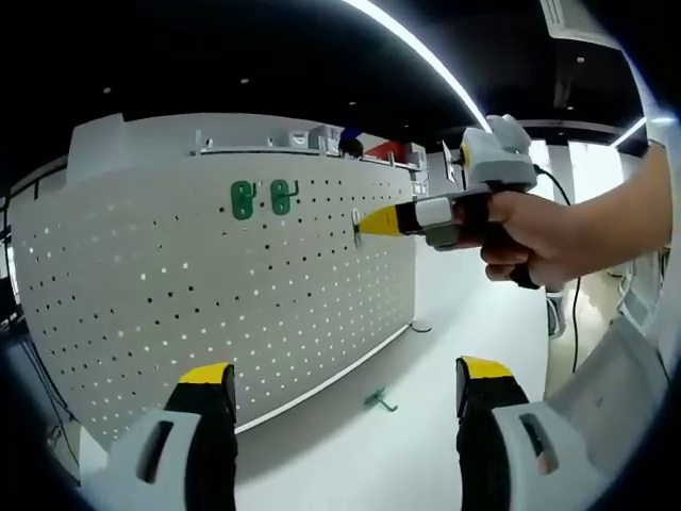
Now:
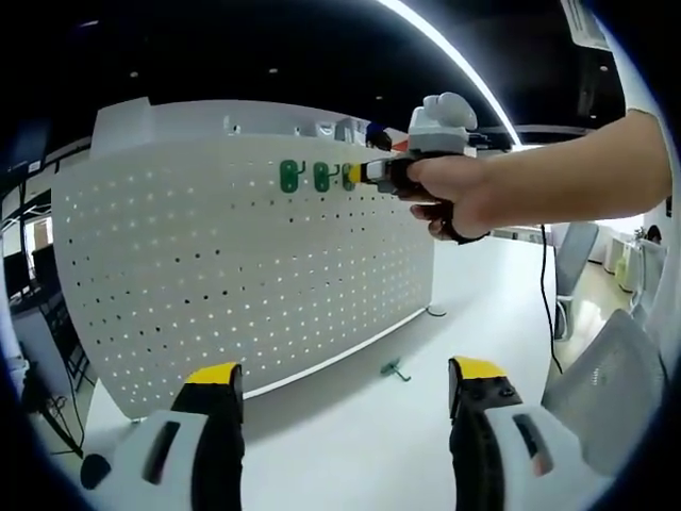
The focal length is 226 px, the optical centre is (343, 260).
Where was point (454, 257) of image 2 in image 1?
[434, 265]
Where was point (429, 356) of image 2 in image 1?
[416, 379]
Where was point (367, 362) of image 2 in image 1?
[350, 392]
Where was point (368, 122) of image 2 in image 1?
[342, 129]
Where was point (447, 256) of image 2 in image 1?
[426, 265]
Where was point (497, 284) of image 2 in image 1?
[482, 290]
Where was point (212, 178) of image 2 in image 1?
[159, 212]
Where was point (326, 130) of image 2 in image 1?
[299, 139]
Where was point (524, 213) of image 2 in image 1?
moved
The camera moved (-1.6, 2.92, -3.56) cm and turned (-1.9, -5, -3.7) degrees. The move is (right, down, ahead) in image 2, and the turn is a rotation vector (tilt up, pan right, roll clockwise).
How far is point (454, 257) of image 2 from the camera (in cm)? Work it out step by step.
Match in image 1: (434, 265)
Lens distortion: too large to triangulate
Depth ≈ 106.6 cm
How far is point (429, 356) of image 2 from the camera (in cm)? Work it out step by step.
Match in image 1: (416, 379)
Lens distortion: too large to triangulate
Depth ≈ 37.6 cm
